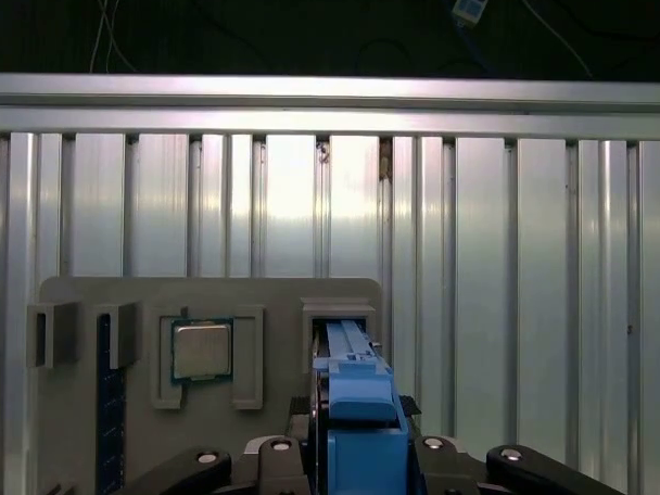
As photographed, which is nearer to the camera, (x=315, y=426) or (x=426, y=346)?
(x=315, y=426)

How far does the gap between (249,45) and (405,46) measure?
402mm

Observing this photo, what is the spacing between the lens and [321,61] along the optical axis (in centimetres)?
110.4

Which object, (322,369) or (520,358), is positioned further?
(520,358)

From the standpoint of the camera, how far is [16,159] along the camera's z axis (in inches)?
10.38

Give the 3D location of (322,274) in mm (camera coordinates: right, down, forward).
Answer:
(-4, 17, 271)

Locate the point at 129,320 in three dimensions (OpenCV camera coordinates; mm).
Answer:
(-117, 43, 248)

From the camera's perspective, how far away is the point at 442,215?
10.85 inches

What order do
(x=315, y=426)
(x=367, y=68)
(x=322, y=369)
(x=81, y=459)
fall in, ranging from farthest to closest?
(x=367, y=68), (x=81, y=459), (x=322, y=369), (x=315, y=426)

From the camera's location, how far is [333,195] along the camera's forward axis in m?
0.272

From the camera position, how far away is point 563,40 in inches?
44.85

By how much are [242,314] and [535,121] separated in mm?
219

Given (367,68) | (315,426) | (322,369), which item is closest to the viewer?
(315,426)

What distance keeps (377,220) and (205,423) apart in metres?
0.161

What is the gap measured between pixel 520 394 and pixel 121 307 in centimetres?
24.9

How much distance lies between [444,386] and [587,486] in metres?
0.180

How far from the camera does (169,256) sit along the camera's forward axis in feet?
0.875

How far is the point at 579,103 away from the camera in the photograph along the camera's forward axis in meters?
0.276

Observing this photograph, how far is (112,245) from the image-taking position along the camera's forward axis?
0.265 metres

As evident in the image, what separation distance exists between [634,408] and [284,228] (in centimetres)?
25.2

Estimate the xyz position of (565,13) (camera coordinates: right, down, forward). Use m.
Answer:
(0.620, -0.618, 1.140)

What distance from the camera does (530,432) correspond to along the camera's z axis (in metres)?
0.272

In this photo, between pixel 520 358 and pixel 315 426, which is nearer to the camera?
pixel 315 426
